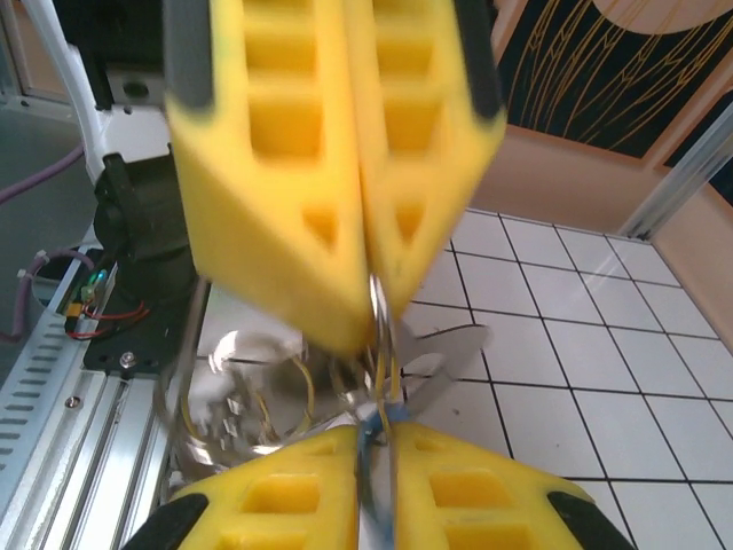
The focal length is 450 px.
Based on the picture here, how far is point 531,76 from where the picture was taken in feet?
2.074

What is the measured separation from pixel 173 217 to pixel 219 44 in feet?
1.015

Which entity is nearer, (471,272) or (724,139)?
(471,272)

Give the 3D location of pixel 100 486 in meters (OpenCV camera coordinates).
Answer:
(-0.190, 0.148, 0.320)

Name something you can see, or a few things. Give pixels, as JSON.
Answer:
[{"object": "small silvery key", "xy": [393, 471]}]

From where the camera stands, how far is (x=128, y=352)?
38.2 centimetres

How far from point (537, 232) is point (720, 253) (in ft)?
0.955

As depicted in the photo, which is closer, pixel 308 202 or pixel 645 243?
pixel 308 202

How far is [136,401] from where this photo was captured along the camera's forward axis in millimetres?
367

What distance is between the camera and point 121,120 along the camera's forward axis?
33.0 cm

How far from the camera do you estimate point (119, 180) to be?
1.060 feet

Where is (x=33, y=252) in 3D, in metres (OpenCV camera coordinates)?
(-0.322, -0.026, 0.434)

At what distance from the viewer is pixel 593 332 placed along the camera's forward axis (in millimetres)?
580

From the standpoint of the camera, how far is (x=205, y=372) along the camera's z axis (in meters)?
0.399

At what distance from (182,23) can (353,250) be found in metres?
0.040

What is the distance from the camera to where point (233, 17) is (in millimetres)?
64

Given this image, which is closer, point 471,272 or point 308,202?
point 308,202

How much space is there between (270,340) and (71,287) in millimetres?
192
